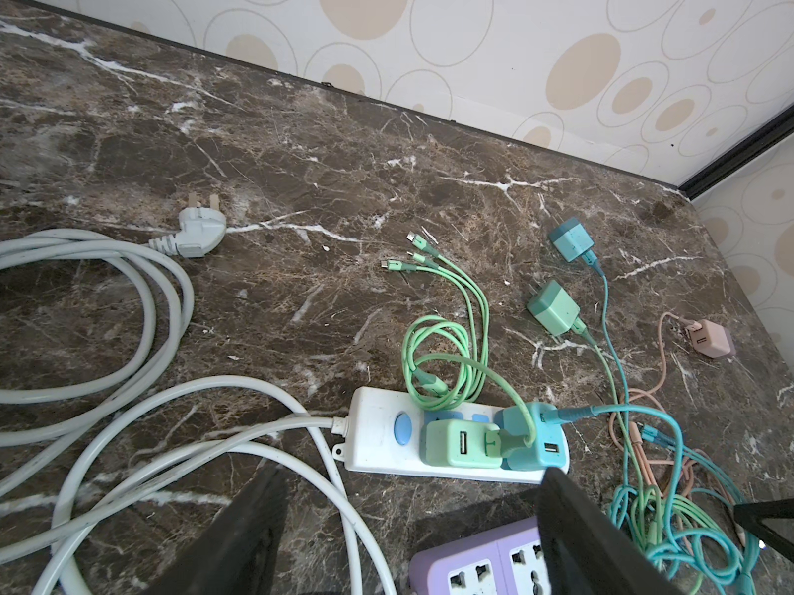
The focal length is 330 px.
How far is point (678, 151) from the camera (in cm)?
65.3
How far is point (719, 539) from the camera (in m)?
0.327
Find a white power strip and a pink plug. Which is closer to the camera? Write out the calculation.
White power strip: pixel (376, 449), depth ≈ 22.9 cm
Pink plug: pixel (710, 337), depth ≈ 45.3 cm
Compare the depths: 22.9 < 45.3
Closer to the camera: white power strip
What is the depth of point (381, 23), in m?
0.400
